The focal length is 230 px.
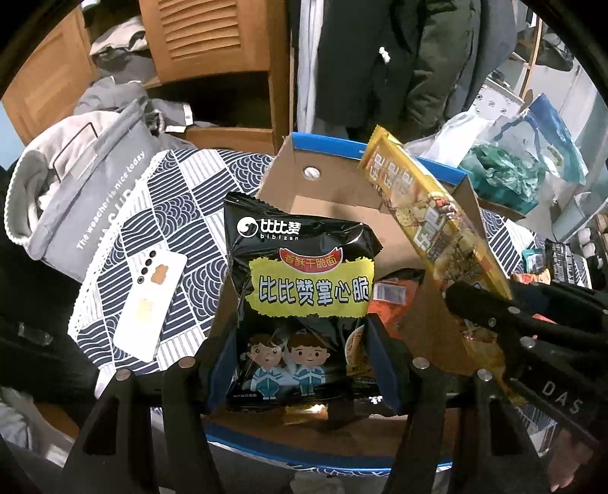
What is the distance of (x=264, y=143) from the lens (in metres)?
0.677

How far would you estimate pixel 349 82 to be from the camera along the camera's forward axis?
0.381 metres

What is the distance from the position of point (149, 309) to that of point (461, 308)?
0.326 metres

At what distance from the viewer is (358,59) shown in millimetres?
337

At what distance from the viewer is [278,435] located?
150 mm

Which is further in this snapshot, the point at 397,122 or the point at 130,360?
the point at 397,122

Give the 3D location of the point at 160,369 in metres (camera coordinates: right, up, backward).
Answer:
(-0.175, -0.140, -0.223)

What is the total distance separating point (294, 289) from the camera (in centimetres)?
10.5

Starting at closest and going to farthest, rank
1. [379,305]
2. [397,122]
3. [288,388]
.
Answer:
[288,388]
[379,305]
[397,122]

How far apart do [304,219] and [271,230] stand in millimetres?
18

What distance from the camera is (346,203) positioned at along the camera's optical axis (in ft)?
1.060

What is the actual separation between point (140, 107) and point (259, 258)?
0.463 meters

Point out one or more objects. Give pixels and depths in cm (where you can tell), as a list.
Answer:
- phone (150, 304): 25.5 cm
- grey tote bag (95, 182)

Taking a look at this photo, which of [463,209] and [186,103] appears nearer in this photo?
[463,209]

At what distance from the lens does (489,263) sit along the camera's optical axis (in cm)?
9.5

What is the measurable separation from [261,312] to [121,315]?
0.908 feet

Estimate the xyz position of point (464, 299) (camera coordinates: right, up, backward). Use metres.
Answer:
(0.088, -0.024, -0.103)

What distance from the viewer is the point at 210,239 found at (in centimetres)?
31.0
